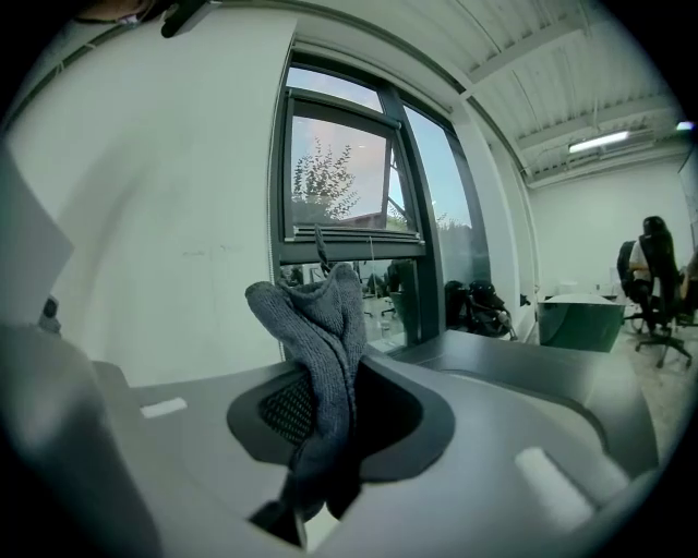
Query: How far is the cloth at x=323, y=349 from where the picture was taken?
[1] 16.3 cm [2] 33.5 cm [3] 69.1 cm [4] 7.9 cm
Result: 4
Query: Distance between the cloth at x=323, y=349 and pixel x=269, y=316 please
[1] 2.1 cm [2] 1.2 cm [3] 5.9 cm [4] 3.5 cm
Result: 4
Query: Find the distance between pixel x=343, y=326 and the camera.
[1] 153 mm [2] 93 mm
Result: 2
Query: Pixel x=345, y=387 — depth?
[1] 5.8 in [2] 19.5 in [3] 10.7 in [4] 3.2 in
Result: 4
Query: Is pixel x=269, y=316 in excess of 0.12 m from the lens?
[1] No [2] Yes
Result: 1
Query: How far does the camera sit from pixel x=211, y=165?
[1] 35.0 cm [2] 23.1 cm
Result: 2
